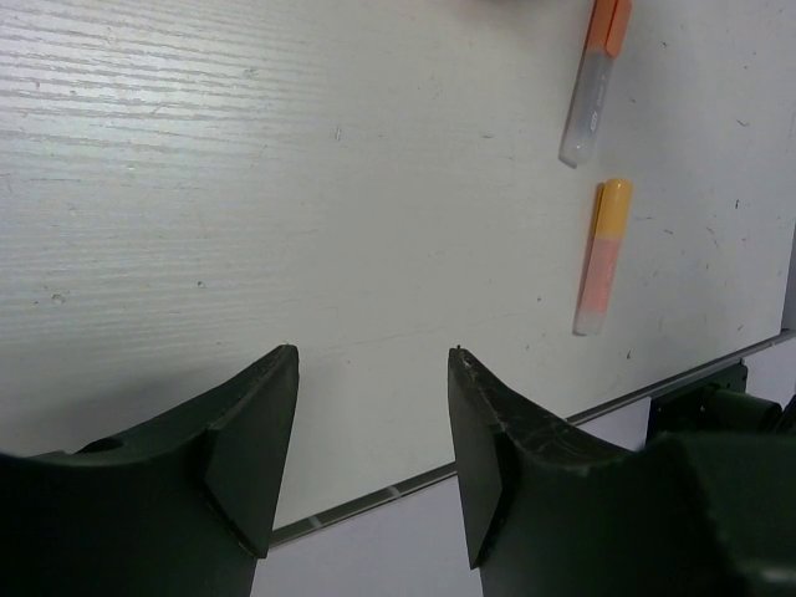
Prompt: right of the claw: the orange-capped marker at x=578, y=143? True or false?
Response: True.

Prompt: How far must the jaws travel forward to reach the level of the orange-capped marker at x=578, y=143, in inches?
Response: 8.4 in.

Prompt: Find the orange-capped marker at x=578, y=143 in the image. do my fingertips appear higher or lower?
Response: Lower.

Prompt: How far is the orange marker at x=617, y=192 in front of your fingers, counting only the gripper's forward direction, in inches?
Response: 8.2 in.

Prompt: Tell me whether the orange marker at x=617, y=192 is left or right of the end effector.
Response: Right.

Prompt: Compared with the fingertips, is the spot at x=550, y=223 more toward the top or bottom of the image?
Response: Top.

